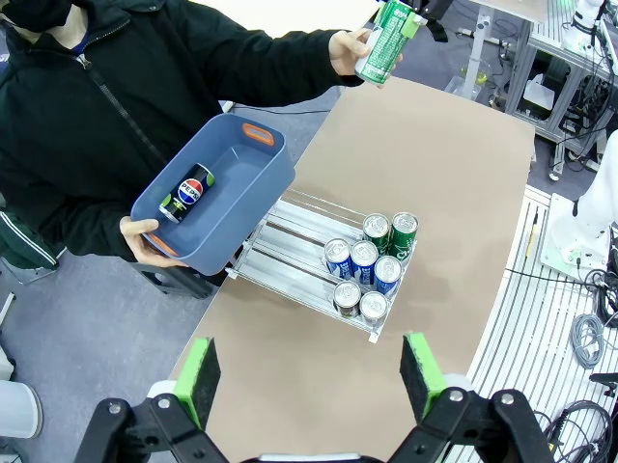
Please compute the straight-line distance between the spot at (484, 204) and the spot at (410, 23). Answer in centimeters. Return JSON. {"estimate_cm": 54.0}
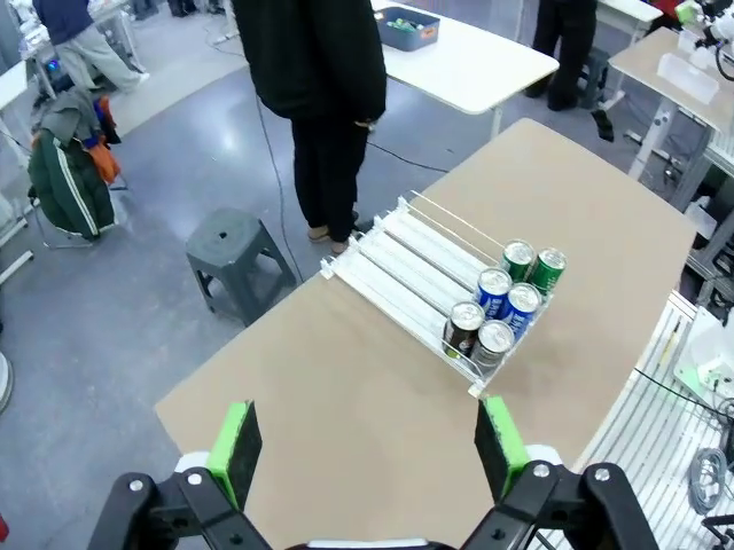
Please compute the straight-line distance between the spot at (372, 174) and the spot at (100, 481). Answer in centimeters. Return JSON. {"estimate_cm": 208.1}
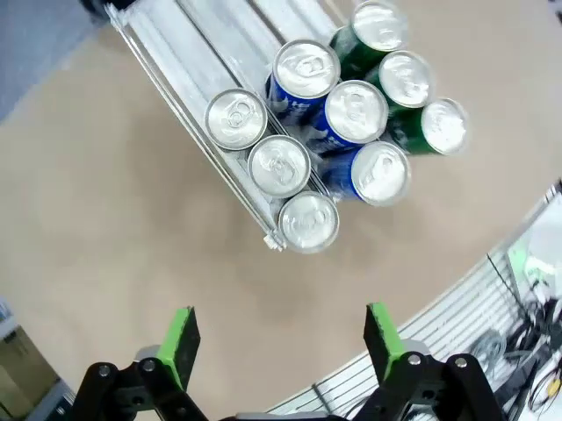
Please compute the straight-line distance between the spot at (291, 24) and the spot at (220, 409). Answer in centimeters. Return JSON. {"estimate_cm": 56.3}
